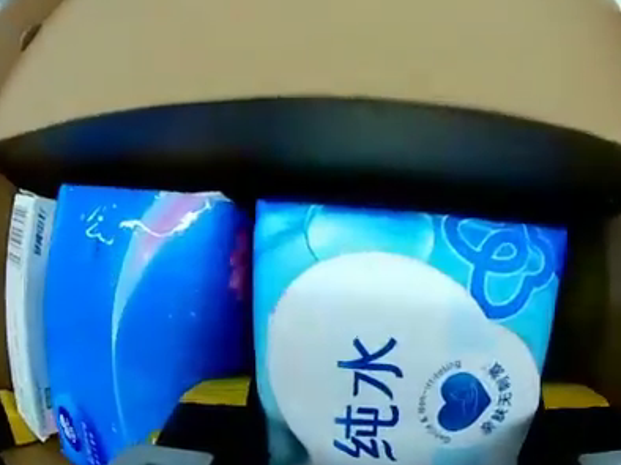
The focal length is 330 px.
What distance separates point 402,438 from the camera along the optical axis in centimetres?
6.8

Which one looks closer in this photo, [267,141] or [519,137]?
[519,137]

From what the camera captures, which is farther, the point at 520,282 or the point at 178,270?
the point at 178,270

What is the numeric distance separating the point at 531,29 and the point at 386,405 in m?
0.099

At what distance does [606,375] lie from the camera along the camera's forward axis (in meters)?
0.062

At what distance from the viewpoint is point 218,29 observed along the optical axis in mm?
70

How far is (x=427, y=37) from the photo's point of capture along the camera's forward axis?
57 mm

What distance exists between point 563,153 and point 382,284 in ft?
0.167

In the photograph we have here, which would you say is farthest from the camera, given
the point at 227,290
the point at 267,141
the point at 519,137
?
the point at 227,290

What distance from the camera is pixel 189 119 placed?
0.069 metres

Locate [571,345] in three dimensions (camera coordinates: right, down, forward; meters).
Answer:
(0.087, 0.041, 0.083)

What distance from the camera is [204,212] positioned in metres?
0.095

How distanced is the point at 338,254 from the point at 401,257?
1.5cm

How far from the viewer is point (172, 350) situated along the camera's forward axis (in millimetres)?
91

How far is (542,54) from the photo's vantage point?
0.172ft

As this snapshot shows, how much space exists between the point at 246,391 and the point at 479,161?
8.8cm

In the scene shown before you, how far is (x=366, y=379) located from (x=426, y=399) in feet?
0.051

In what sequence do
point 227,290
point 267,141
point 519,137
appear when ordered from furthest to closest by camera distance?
1. point 227,290
2. point 267,141
3. point 519,137

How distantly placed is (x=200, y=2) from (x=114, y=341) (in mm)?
108

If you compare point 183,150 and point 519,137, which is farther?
point 183,150

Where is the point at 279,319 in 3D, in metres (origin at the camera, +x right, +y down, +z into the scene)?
(-0.008, 0.021, 0.078)

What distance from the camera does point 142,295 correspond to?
3.67 inches

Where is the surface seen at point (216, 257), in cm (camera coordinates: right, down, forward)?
(-2.8, 0.7, 9.5)
